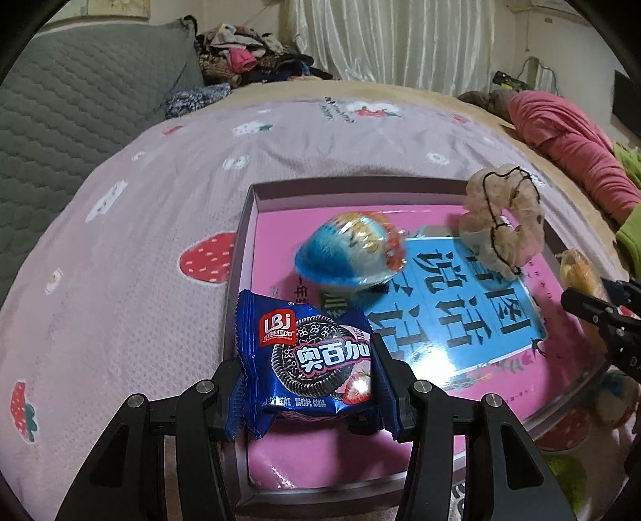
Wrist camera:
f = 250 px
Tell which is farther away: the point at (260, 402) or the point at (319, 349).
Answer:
the point at (319, 349)
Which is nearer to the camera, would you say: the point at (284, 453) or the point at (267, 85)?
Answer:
the point at (284, 453)
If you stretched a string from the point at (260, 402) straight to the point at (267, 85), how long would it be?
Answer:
139.7 cm
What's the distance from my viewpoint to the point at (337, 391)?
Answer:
9.0 cm
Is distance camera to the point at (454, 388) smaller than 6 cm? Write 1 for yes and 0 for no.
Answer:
0
